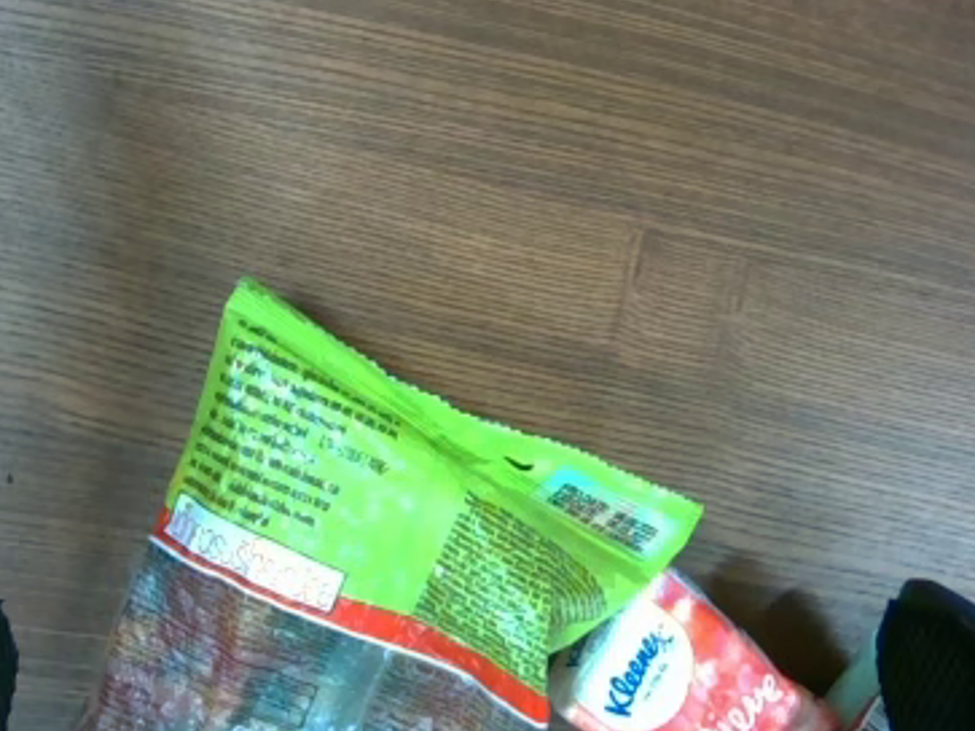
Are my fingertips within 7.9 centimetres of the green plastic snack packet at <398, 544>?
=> no
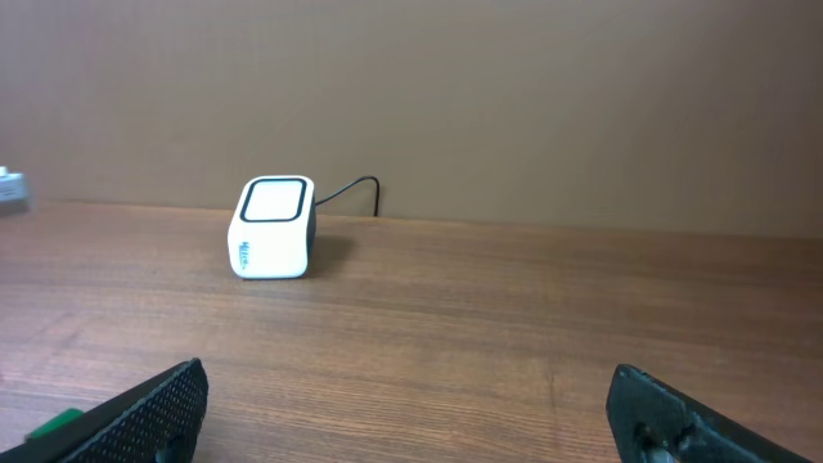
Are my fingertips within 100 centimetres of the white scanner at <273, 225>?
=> yes
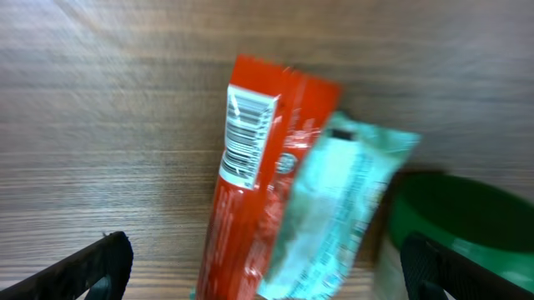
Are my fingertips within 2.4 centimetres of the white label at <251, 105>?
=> no
